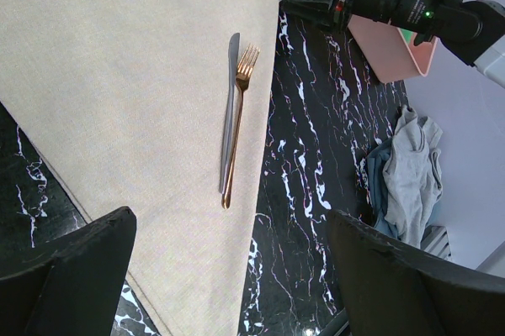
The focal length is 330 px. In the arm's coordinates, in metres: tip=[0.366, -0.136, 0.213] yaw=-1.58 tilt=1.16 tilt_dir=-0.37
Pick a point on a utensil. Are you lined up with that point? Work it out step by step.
Utensil: pixel (247, 61)
Spot straight below the gripper: (98, 220)
Gap right in the image ≈ 0.172 m
Gap up in the image ≈ 0.215 m
Image right, in the arm's axes = (cos(yaw), sin(yaw)) = (cos(-1.58), sin(-1.58)) = (-0.009, -1.000)
Image up, in the arm's axes = (-sin(yaw), cos(yaw)) = (1.000, -0.009)
Move = gap right × image right + gap up × image up = 0.172 × (-0.009, -1.000) + 0.215 × (1.000, -0.009) = (0.213, -0.174) m
New position = tip + move = (0.366, -0.136) + (0.213, -0.174) = (0.579, -0.310) m
Distance to move = √(0.213² + (-0.174)²) = 0.275 m
Lined up (within 0.02 m)? 0.275 ≥ 0.02, so no
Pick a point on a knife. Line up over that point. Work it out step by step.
Knife: pixel (234, 40)
Spot straight below the gripper: (98, 220)
Gap right in the image ≈ 0.150 m
Gap up in the image ≈ 0.237 m
Image right, in the arm's axes = (cos(yaw), sin(yaw)) = (cos(-1.58), sin(-1.58)) = (-0.009, -1.000)
Image up, in the arm's axes = (-sin(yaw), cos(yaw)) = (1.000, -0.009)
Move = gap right × image right + gap up × image up = 0.150 × (-0.009, -1.000) + 0.237 × (1.000, -0.009) = (0.236, -0.152) m
New position = tip + move = (0.366, -0.136) + (0.236, -0.152) = (0.602, -0.288) m
Distance to move = √(0.236² + (-0.152)²) = 0.281 m
Lined up already (within 0.02 m)? 0.281 ≥ 0.02, so no
